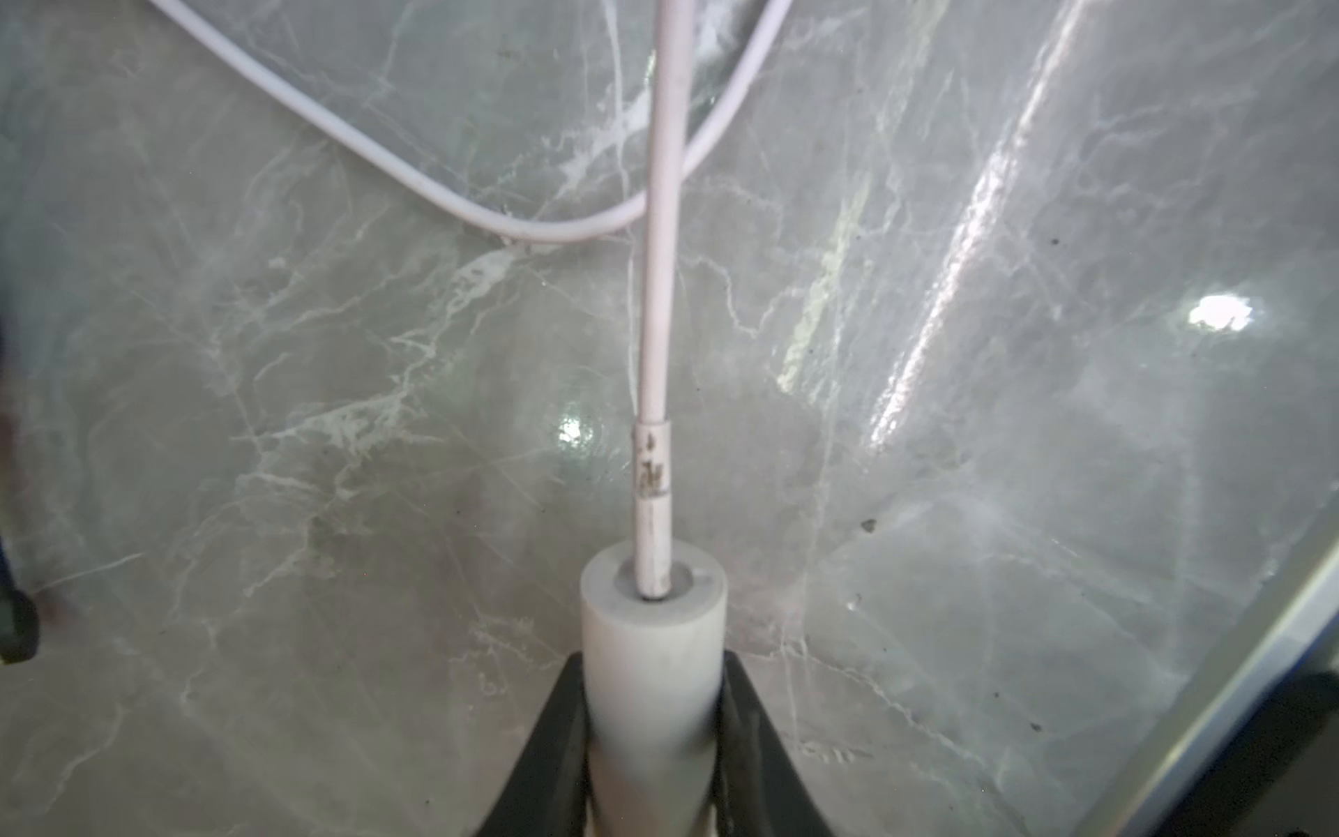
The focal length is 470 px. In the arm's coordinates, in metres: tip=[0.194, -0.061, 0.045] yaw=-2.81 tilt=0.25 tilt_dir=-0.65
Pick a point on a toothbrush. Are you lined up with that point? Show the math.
Toothbrush: pixel (651, 623)
Where the gripper would land: (656, 676)
Gap right in the image ≈ 0.002 m
Gap up in the image ≈ 0.028 m
Image right, in the arm's axes = (cos(yaw), sin(yaw)) = (cos(-2.81), sin(-2.81)) = (-0.946, -0.326)
Image up, in the arm's axes = (-sin(yaw), cos(yaw)) = (0.326, -0.946)
Move = gap right · image right + gap up · image up = 0.002 · (-0.946, -0.326) + 0.028 · (0.326, -0.946) = (0.007, -0.027) m
Goal = tip + move = (0.194, -0.061) + (0.007, -0.027) = (0.201, -0.088) m
Distance to move = √(0.007² + (-0.027)²) = 0.028 m
Lined up (within 0.02 m)? 0.028 ≥ 0.02, so no
